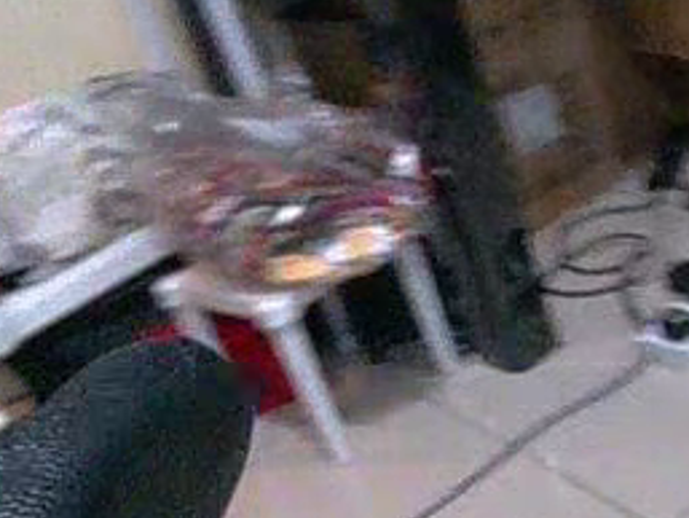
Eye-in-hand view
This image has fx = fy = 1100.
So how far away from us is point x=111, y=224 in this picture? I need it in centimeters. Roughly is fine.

~153 centimeters.

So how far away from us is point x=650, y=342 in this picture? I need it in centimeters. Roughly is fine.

~128 centimeters.

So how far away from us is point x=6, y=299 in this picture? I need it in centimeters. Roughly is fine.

~148 centimeters.

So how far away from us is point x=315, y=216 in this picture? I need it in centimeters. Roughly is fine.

~125 centimeters.

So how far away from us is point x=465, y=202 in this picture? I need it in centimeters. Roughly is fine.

~131 centimeters.

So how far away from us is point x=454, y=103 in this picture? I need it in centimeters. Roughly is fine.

~127 centimeters.

